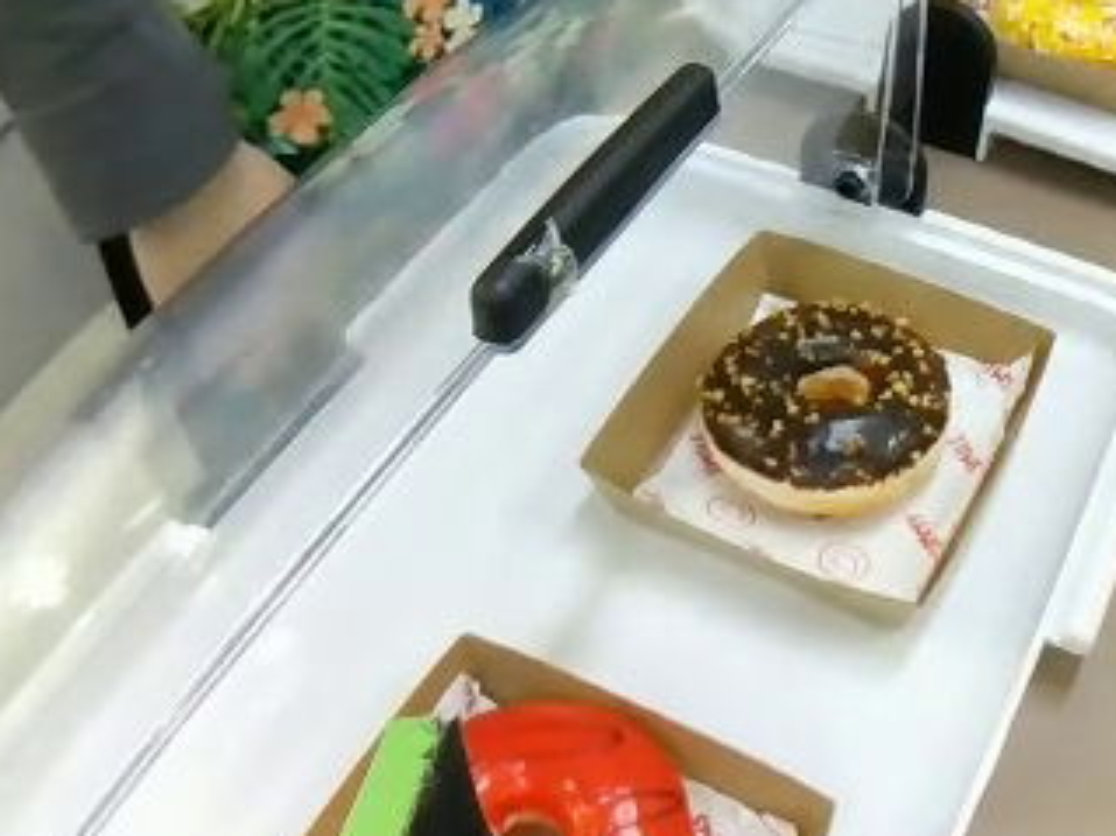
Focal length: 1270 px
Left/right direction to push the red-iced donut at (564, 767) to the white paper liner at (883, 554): right.
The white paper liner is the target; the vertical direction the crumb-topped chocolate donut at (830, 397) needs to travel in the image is down.
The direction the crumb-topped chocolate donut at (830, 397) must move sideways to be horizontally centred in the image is left.
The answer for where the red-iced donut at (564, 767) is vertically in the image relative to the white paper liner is down.
